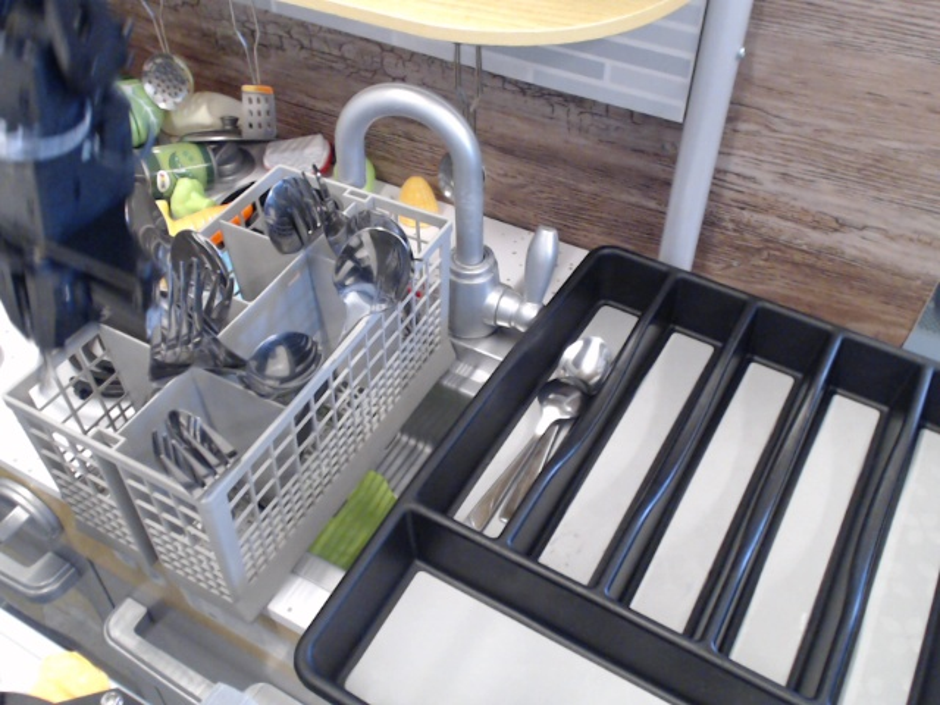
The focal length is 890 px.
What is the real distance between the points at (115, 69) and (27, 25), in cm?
3.1
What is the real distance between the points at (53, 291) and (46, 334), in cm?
3.4
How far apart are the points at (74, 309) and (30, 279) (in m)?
0.025
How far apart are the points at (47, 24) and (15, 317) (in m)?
0.135
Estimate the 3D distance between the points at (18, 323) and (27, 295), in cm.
1.6
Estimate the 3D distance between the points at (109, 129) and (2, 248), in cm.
6.6
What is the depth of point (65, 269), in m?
0.340
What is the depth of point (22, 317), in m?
0.367
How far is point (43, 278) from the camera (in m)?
0.337
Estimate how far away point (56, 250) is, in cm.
32.6
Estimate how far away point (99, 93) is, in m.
0.298
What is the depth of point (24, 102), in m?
0.284
